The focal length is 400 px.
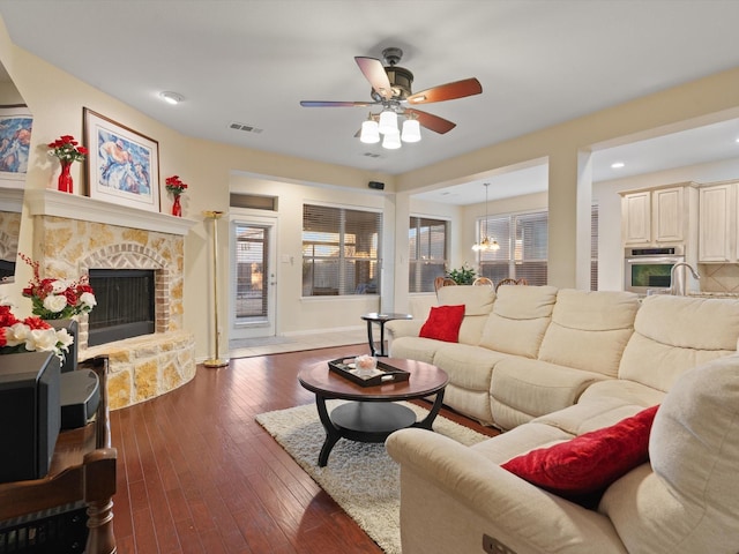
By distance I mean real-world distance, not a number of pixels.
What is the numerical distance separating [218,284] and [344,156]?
7.94 feet

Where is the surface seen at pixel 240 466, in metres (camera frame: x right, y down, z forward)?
(-0.79, 1.16, 2.42)

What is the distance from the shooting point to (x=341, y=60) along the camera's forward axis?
2949 mm

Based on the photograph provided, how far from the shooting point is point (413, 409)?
3387 millimetres

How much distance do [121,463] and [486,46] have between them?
3.64 metres

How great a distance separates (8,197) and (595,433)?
350 centimetres

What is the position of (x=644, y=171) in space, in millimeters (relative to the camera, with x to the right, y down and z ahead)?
(4232, -1624, 6086)

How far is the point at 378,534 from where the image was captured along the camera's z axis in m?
1.79

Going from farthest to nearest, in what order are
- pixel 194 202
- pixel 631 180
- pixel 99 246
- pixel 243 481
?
pixel 631 180, pixel 194 202, pixel 99 246, pixel 243 481

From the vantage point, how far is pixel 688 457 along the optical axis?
84 centimetres

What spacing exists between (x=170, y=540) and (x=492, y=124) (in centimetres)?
432

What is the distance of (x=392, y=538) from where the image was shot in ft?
5.78

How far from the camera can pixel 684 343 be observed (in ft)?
7.76

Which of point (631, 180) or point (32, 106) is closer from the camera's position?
point (32, 106)

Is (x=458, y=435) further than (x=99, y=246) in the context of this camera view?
No

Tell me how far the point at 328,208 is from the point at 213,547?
249 inches

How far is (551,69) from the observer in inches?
121

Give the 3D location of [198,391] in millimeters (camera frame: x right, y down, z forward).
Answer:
(-1670, 1119, 3857)

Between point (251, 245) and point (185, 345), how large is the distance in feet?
9.99

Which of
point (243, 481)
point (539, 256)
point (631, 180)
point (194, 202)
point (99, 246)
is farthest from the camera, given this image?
point (539, 256)

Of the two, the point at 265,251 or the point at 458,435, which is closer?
the point at 458,435

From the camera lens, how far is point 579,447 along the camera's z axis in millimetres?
1106

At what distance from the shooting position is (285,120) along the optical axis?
13.7 ft
